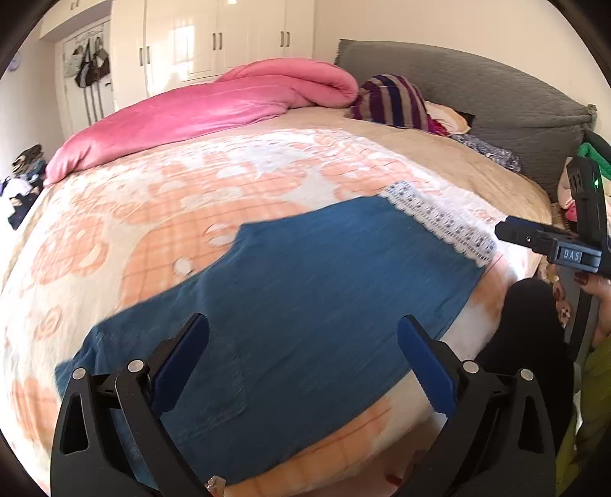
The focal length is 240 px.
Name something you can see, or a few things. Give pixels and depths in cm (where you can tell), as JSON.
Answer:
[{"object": "striped pillow", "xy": [393, 99], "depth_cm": 89.8}, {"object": "pants", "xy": [306, 291], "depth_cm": 23.0}, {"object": "lace hem", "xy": [439, 218]}, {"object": "blanket", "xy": [191, 199], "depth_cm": 36.6}, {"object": "grey headboard", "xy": [497, 103]}, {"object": "pink duvet", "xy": [214, 103], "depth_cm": 70.0}]

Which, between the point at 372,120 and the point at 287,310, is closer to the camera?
the point at 287,310

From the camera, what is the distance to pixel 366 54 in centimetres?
140.2

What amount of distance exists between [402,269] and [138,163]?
27.12 inches

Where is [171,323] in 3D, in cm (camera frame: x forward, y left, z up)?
(18.2, 12.0, -6.4)

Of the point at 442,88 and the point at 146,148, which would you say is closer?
the point at 146,148

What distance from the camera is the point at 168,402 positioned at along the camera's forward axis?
0.195ft

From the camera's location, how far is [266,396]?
0.156 meters

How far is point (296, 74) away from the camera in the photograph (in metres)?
0.987

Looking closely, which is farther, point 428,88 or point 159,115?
point 428,88

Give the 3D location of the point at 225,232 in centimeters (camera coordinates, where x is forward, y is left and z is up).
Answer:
(30.7, 10.6, 2.7)

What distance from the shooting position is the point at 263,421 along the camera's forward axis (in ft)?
0.466

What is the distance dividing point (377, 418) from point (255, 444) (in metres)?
0.102

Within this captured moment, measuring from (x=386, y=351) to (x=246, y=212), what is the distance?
0.268 meters

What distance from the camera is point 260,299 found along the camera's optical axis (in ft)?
0.718

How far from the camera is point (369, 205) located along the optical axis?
0.349 meters

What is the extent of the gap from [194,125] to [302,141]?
16.41 inches

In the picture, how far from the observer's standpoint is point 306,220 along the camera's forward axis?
0.315 meters
